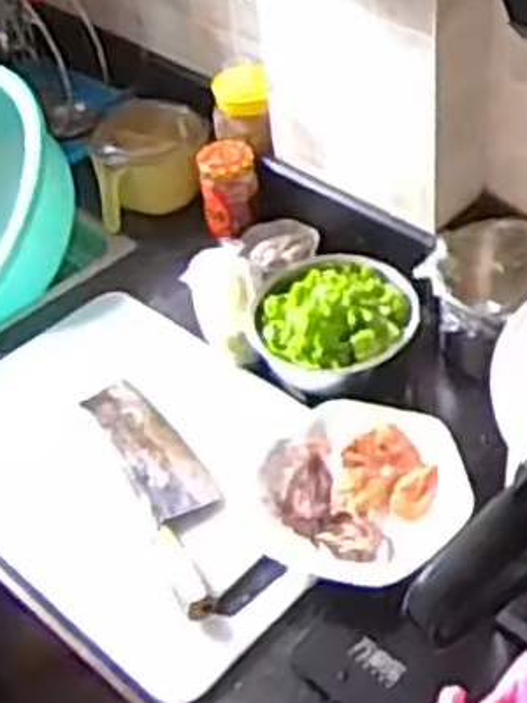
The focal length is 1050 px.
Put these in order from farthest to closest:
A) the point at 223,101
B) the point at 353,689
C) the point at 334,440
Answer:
the point at 223,101 > the point at 334,440 > the point at 353,689

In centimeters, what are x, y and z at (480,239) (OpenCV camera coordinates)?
(22.7, -11.7, 108.3)

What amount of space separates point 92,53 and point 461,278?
624 mm

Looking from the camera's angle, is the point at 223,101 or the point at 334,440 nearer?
the point at 334,440

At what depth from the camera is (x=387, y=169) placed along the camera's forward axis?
45.95 inches

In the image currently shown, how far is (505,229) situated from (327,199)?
208 mm

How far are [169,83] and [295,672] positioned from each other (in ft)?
2.708

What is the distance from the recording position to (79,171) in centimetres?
133.6

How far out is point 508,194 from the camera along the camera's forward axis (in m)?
1.125

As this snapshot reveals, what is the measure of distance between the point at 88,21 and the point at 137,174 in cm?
24.5

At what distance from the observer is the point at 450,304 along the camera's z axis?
1050 mm

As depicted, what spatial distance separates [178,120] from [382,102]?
405 millimetres

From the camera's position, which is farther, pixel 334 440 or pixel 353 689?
pixel 334 440

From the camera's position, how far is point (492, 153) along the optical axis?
1101 millimetres

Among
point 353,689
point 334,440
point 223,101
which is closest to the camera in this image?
point 353,689

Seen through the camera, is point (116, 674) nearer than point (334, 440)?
Yes

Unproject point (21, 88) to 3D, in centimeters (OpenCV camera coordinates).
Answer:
(-29.5, -32.4, 129.9)

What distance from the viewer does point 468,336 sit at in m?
1.053

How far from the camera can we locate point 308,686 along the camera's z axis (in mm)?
886

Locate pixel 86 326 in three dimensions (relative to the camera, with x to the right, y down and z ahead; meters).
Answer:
(-0.198, -0.032, 1.225)

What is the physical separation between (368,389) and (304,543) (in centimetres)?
22.6

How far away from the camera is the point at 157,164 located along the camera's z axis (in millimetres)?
1298

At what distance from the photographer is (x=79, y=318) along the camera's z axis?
1.238 m
